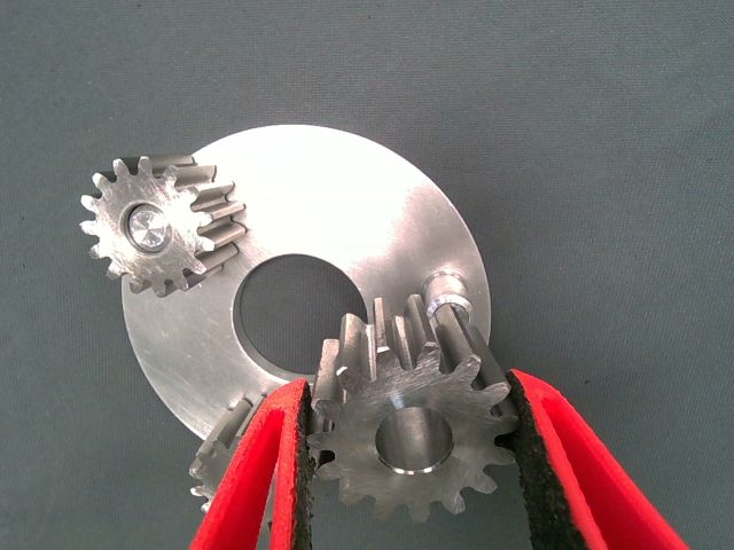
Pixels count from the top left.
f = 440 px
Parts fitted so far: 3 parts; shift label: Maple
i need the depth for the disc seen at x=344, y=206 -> 14.9 centimeters.
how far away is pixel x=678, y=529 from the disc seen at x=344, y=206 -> 18.9 centimeters.
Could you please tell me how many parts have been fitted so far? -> 3 parts
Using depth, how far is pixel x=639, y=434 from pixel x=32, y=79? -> 25.9 centimeters.
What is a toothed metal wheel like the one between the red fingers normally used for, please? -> Passing rotation between moving parts
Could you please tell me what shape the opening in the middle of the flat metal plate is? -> The opening in the middle of the plate is round.
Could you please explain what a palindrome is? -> A palindrome is a word or phrase that reads the same forwards and backwards.
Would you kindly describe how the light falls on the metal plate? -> The light reflects off the plate, leaving its upper part looking very bright.
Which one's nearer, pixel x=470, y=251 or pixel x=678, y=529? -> Pixel x=470, y=251.
